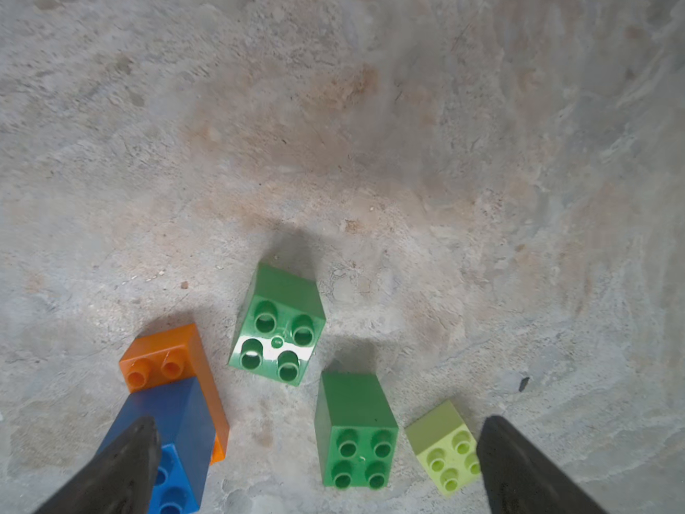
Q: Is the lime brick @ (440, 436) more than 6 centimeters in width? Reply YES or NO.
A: NO
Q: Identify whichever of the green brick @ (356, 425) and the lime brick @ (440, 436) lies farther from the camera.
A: the lime brick
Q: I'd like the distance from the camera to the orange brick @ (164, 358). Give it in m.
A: 0.160 meters
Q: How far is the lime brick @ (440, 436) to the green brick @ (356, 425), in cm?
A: 6.2 centimeters
